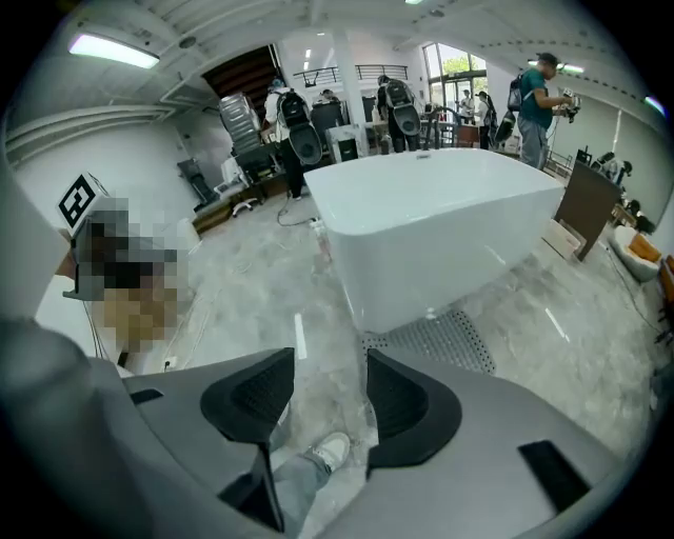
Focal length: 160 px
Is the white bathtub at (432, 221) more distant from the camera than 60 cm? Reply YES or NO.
NO
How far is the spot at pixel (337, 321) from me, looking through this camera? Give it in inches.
Roughly 31.9 in from the viewpoint.
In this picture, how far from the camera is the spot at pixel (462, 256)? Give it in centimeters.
I'd estimate 46.5 cm.
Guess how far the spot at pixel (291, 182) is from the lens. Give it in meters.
Looks like 2.028 m.
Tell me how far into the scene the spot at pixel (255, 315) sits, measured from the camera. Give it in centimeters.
About 94.9 cm from the camera.
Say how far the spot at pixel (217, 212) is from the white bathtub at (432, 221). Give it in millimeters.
I get 3451 mm.
